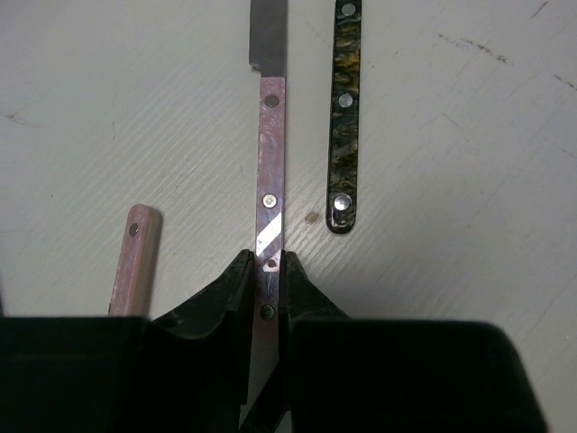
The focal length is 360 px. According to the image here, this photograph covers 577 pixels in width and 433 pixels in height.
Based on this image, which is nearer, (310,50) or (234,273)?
(234,273)

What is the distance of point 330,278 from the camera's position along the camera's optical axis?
14.7 centimetres

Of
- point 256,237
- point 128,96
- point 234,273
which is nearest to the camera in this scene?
point 234,273

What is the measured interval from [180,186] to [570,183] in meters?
0.166

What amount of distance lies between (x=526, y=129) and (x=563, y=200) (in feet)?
0.110

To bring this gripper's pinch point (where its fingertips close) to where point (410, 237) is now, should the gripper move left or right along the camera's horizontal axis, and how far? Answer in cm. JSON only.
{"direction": "right", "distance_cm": 5.9}

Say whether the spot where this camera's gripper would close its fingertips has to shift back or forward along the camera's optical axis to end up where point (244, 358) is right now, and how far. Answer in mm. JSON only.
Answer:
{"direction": "back", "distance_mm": 44}

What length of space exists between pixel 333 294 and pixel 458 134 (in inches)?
3.46

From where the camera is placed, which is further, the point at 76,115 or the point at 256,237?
the point at 76,115

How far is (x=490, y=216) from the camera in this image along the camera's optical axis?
14.5cm

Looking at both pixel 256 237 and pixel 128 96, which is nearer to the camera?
pixel 256 237

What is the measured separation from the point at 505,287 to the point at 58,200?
20.0 centimetres

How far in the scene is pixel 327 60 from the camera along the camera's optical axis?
0.164 metres

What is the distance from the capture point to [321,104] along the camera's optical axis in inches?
6.33

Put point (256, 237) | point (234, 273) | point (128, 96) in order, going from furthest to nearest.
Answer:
point (128, 96) > point (256, 237) > point (234, 273)

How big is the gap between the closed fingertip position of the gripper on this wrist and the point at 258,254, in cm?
0.5

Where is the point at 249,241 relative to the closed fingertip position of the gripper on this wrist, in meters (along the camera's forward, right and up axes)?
(0.004, -0.009, 0.008)

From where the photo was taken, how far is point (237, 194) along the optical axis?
0.157 metres

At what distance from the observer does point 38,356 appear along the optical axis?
3.2cm

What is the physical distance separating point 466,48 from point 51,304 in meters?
0.220

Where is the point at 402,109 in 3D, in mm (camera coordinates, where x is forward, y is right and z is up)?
(157, 54, 49)

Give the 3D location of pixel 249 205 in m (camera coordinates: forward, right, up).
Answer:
(0.156, -0.014, 0.007)

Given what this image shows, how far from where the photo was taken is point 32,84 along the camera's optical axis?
0.583 ft

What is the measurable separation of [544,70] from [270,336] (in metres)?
0.165

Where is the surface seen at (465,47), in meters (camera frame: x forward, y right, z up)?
(0.159, 0.084, 0.079)

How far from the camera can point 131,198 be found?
16.2 centimetres

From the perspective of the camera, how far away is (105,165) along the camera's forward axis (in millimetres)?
166
